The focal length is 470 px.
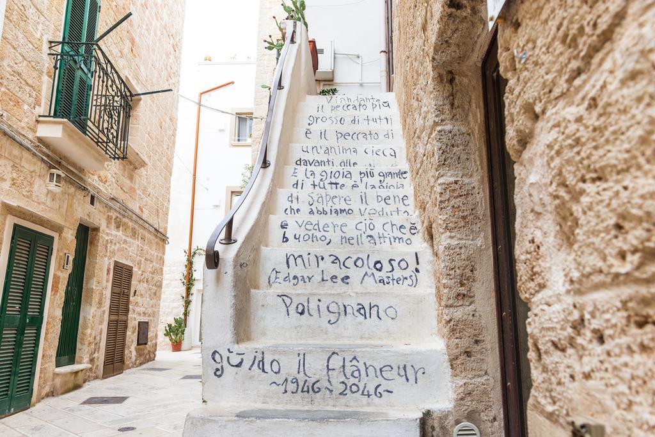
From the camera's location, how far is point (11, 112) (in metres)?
4.31

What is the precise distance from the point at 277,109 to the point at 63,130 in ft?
7.57

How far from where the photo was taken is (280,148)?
3785 mm

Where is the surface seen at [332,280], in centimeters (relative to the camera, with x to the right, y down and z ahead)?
(3, 37, 276)

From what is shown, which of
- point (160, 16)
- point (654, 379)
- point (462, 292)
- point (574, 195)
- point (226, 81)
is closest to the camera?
point (654, 379)

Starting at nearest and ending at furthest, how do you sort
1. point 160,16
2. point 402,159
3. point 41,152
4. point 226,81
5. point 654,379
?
1. point 654,379
2. point 402,159
3. point 41,152
4. point 160,16
5. point 226,81

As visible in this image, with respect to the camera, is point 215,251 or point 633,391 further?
point 215,251

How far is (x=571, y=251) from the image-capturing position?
3.39 ft

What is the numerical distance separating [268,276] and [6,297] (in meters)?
3.22

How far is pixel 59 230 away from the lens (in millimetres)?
5387

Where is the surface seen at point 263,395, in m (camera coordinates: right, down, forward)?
(-0.29, 0.81, 2.14)

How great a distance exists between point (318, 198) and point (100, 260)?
4.39 metres

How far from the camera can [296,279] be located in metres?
2.78

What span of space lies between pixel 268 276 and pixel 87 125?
3913 millimetres

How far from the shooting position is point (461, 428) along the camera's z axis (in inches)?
76.1

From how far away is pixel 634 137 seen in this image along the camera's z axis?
2.63 feet

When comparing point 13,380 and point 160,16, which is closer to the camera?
point 13,380

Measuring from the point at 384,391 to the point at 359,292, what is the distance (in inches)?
23.7

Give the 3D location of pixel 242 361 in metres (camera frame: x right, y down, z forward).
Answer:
(-0.40, 0.66, 2.17)

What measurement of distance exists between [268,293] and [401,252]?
81 centimetres

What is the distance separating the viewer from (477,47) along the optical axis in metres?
2.23

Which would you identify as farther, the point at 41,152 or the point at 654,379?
the point at 41,152

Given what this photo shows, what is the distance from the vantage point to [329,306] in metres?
2.55
